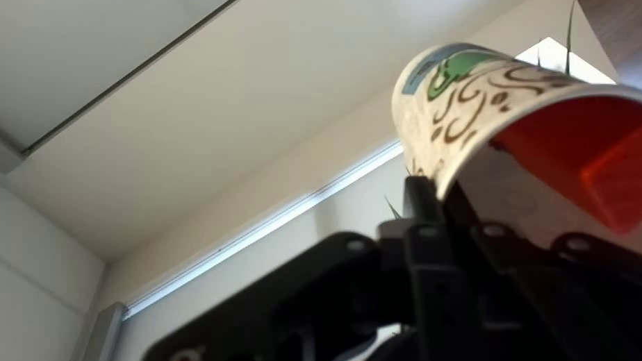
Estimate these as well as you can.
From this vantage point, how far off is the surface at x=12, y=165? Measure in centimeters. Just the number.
214.4
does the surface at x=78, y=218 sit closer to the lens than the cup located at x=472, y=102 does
No
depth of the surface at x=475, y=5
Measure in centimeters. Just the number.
201.1
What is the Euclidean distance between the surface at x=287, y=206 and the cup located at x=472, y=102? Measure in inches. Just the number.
71.7
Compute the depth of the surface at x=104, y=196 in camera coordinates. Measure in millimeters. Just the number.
2299
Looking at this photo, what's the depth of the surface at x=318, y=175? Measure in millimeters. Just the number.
2005
